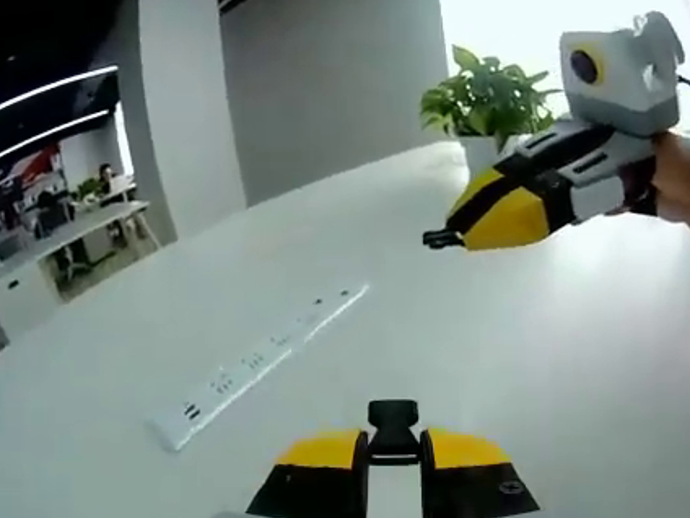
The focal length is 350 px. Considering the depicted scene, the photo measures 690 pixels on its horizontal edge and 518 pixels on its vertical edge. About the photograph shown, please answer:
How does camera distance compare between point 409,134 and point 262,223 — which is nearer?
point 262,223

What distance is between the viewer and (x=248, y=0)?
8.588 feet

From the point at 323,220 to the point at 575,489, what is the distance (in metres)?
0.657

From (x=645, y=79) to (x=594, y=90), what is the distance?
39 mm

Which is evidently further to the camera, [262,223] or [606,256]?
[262,223]

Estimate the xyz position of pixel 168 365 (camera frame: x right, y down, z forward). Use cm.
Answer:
(-20.3, 11.7, 34.1)

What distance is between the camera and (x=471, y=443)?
0.087 meters

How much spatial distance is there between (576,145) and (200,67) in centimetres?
311.1

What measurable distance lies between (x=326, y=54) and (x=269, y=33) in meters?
0.723

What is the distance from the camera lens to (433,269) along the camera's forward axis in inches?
17.85

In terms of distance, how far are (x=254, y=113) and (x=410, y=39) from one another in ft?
5.645

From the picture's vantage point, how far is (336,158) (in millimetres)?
2859

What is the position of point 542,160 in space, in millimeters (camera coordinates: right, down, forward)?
(125, -65, 189)

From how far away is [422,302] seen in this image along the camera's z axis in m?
0.386

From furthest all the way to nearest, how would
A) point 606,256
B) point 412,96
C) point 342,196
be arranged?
1. point 412,96
2. point 342,196
3. point 606,256

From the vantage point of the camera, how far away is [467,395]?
24.8cm

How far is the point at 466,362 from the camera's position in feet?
0.928

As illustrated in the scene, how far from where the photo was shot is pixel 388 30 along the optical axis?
83.28 inches

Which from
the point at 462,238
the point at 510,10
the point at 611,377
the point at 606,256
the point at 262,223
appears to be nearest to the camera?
the point at 462,238

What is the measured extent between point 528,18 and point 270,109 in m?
2.333

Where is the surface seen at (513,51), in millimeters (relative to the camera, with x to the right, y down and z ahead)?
(1043, -1370, 1748)

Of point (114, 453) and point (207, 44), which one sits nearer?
point (114, 453)

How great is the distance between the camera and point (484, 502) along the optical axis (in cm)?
6.0
